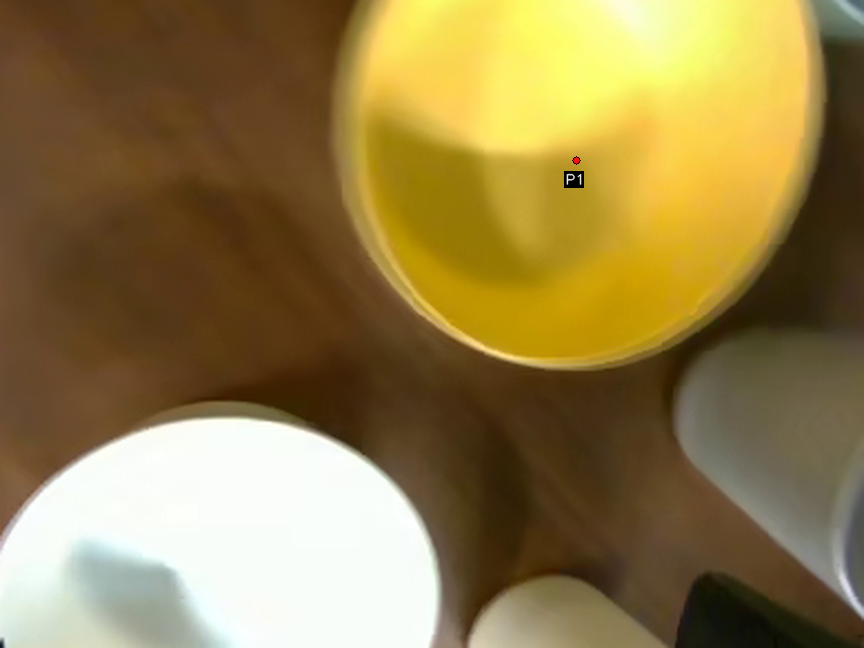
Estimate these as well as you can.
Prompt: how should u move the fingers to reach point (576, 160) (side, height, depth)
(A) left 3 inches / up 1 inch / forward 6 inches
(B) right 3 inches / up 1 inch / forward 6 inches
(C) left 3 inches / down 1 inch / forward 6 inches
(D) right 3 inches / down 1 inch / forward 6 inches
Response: (B) right 3 inches / up 1 inch / forward 6 inches

